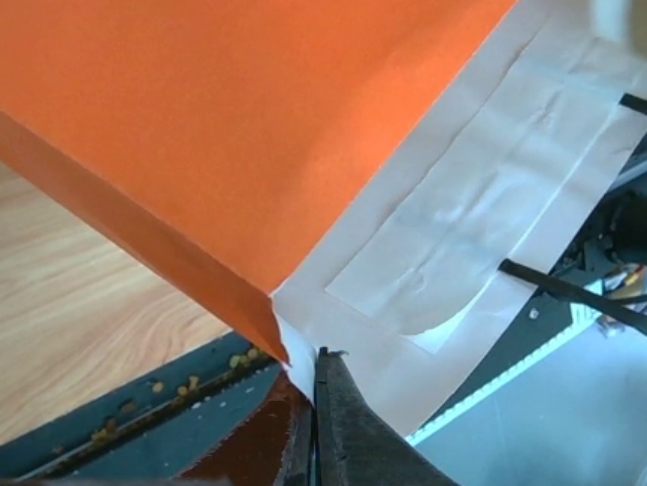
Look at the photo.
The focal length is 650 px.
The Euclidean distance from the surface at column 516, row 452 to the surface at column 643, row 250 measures 21 cm.
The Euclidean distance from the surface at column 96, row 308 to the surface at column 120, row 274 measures 2 cm.
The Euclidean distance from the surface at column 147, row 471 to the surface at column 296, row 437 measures 33 cm.
